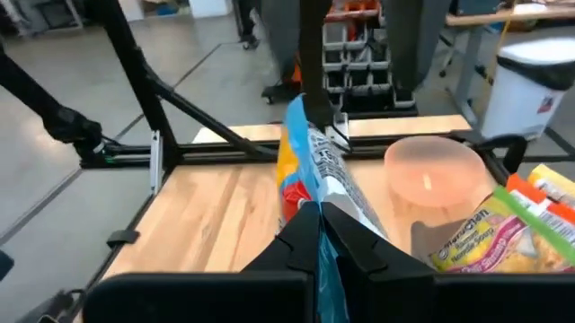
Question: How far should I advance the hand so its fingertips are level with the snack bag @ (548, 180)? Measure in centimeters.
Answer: Approximately 25.1 cm

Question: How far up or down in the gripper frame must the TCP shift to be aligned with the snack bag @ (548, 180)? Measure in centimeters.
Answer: 9.9 cm down

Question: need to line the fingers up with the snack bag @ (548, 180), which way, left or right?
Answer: Right

